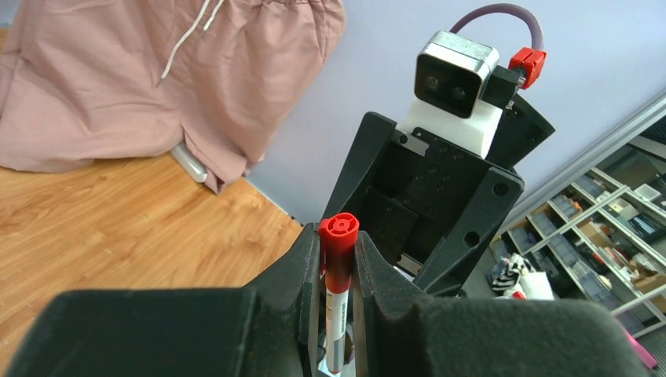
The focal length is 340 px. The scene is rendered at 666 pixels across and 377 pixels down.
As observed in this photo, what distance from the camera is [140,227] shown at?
0.510 meters

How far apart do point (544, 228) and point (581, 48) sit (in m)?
4.700

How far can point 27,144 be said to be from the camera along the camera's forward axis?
448 mm

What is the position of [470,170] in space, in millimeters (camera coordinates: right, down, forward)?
(81, -13, 207)

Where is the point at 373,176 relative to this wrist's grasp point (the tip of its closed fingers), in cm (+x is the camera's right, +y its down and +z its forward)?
(2.3, -2.9, 7.5)

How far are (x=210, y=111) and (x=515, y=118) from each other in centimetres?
56.3

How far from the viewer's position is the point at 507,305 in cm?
3.4

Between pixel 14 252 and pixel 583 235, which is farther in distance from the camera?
pixel 583 235

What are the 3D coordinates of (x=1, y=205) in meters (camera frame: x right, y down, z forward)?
(-0.405, 0.016, 0.402)

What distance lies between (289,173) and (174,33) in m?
0.399

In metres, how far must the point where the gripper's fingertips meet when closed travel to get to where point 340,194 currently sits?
0.062

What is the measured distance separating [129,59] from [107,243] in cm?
29.5

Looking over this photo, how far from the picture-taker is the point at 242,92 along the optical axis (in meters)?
0.633

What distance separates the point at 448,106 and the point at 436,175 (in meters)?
0.044

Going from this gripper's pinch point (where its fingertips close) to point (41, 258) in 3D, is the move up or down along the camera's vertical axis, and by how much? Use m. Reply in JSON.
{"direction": "down", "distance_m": 0.059}

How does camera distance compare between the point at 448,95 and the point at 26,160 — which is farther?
the point at 26,160

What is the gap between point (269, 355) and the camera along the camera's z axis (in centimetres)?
4.7

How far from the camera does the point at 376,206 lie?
0.761 feet

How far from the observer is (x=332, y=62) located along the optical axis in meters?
0.717

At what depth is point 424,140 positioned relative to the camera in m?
0.220

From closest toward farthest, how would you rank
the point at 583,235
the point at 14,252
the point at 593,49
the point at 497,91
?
the point at 497,91 → the point at 14,252 → the point at 593,49 → the point at 583,235

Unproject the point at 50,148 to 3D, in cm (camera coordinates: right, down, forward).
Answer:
(-39.8, -6.1, 46.2)

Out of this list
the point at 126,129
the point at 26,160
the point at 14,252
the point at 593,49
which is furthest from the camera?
the point at 593,49

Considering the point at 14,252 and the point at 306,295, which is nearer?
the point at 306,295

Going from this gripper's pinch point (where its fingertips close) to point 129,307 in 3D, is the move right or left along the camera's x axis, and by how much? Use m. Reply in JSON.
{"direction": "left", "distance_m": 0.020}

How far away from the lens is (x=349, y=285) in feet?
0.489

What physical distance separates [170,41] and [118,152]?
198mm
